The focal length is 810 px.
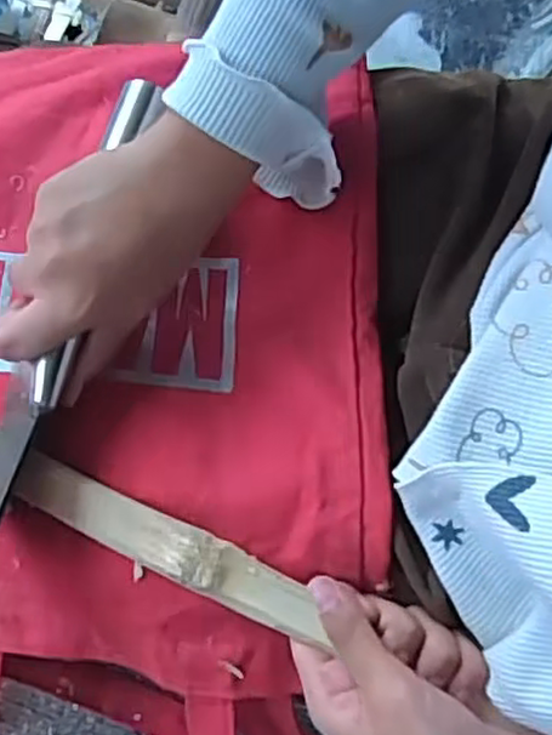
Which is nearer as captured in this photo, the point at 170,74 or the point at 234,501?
the point at 234,501

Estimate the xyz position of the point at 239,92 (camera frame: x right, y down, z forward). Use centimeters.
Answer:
(-1.6, -12.1, 34.6)

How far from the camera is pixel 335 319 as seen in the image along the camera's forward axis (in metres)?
0.425

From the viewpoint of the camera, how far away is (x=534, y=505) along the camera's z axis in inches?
12.28

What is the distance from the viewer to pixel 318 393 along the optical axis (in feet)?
1.344

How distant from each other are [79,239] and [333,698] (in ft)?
0.756

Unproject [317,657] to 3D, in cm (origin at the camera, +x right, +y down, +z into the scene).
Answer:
(1.7, 12.9, 38.0)

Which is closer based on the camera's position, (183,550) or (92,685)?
(183,550)

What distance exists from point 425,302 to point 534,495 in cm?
12.4

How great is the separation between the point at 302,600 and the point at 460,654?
0.070m

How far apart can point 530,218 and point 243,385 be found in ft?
0.521

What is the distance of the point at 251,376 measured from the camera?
1.376 feet

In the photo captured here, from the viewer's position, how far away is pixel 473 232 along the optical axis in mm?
423

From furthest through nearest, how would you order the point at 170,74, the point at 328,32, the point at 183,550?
the point at 170,74, the point at 183,550, the point at 328,32

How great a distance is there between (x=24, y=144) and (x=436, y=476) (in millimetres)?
291

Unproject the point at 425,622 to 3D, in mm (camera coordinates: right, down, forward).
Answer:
(64, 112, 383)

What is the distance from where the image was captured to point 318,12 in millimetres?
334

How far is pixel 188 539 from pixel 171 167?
17.3 centimetres

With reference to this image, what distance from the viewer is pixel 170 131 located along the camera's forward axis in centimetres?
35.6

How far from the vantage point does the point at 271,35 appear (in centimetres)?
34.2

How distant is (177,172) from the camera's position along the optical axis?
0.357 m

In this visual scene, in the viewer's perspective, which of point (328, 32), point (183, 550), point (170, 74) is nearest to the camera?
point (328, 32)
